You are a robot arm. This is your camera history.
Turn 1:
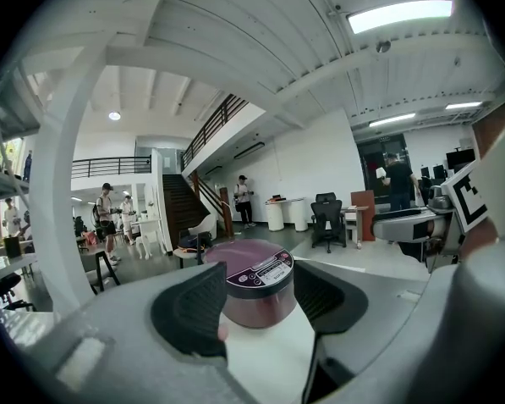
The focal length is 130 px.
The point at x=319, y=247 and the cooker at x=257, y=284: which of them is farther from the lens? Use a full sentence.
For the point at x=319, y=247 versus the cooker at x=257, y=284, the deeper object is the point at x=319, y=247.
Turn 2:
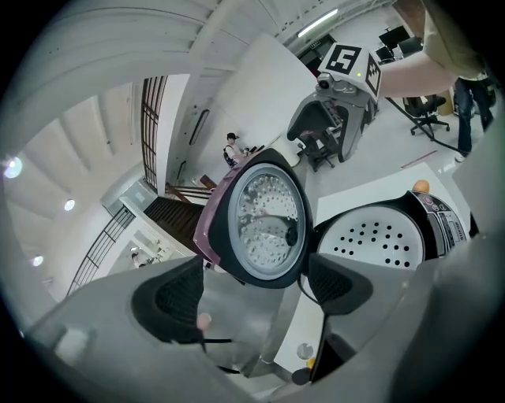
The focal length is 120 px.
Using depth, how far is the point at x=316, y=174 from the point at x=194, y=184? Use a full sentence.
The 3D distance between the point at x=316, y=174 and the point at x=194, y=184 comes to 4.69 m.
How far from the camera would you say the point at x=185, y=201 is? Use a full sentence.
The estimated depth of the point at x=185, y=201 from the camera is 3.88 m.
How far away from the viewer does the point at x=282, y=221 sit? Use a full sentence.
From where the picture was taken, the point at x=282, y=221 is about 0.26 m away.
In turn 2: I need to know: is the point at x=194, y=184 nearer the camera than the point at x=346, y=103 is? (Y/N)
N
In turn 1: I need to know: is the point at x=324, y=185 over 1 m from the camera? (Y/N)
Y
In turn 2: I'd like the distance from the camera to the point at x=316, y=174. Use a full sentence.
In camera coordinates, the point at x=316, y=174 has a depth of 2.18 m.
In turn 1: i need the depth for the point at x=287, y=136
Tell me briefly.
The point at x=287, y=136 sits 3.00 m from the camera.
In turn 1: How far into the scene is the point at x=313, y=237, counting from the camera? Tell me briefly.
The depth of the point at x=313, y=237 is 2.42 m.
